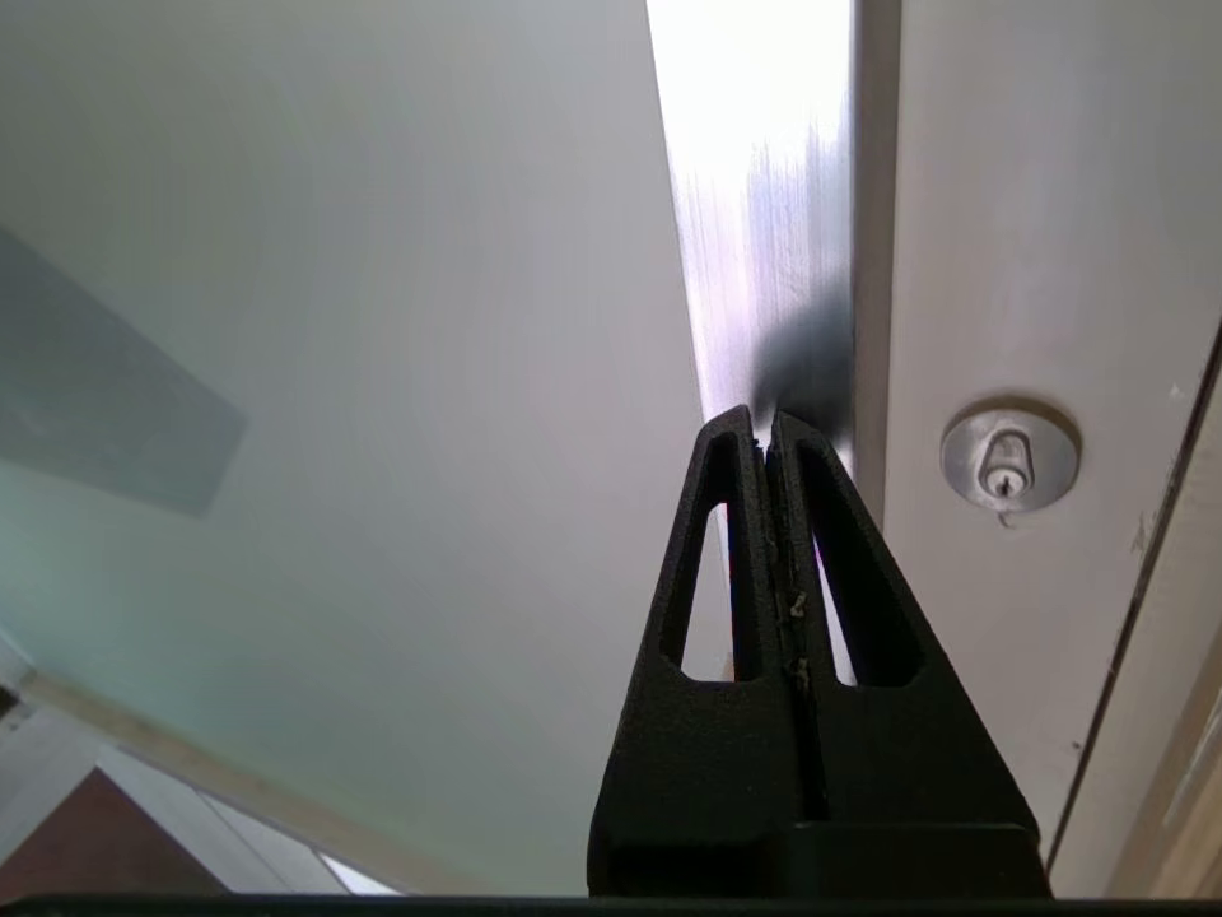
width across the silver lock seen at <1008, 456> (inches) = 1.9
